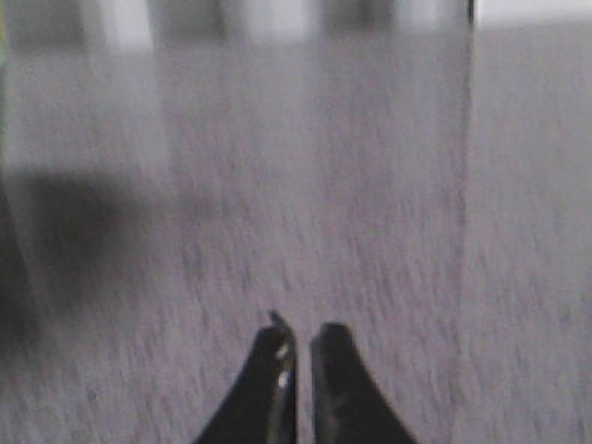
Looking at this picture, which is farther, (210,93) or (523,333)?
(210,93)

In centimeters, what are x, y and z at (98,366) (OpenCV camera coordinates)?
(-6.7, 4.8, 25.1)

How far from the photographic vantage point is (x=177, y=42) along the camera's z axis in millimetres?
656

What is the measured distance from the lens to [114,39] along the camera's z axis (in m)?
0.66

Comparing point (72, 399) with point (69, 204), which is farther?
point (69, 204)

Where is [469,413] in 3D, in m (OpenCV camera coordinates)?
(0.051, 0.056, 0.222)

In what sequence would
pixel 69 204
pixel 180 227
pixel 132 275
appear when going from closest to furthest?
pixel 132 275 → pixel 180 227 → pixel 69 204

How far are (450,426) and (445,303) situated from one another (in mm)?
61

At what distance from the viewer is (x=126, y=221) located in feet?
1.12

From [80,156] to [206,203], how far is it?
0.345ft

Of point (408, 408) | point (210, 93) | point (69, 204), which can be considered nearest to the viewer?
point (408, 408)

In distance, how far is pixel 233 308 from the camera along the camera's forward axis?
27.6 centimetres

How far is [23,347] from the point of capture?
0.26 metres

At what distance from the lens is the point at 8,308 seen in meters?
0.28

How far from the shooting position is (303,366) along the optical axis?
99mm

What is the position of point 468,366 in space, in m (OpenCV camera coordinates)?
(0.055, 0.046, 0.240)

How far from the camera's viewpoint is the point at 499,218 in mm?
324

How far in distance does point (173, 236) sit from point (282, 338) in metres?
0.23

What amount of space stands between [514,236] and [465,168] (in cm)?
7.0

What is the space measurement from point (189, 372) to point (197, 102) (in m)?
0.28

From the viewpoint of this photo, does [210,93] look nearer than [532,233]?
No

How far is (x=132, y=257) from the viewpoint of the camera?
12.32 inches

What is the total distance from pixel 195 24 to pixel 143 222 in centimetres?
37.0
